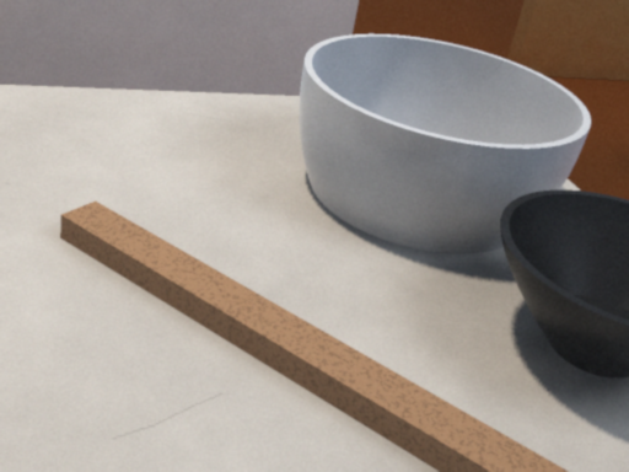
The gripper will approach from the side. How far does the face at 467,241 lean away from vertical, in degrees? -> 22 deg
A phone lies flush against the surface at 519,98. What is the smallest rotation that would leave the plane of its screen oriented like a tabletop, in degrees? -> 86 deg
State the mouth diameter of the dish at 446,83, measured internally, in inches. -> 5.0 inches
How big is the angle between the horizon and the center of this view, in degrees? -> 30 deg
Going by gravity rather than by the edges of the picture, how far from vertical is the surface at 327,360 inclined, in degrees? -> 90 deg
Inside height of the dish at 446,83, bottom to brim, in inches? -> 2.2 inches
